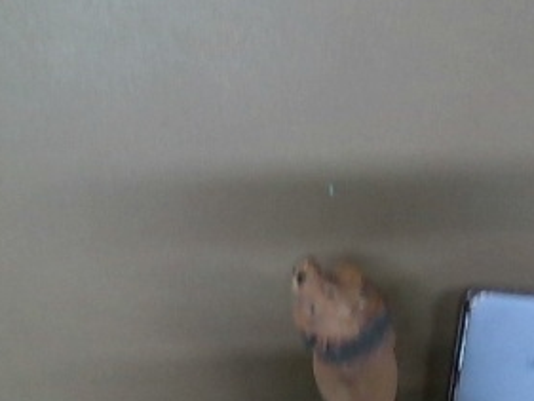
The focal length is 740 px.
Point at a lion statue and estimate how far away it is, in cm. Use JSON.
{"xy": [350, 375], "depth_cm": 26.7}
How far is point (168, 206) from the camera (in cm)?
30.1
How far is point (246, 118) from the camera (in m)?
0.29
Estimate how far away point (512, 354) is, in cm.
31.6
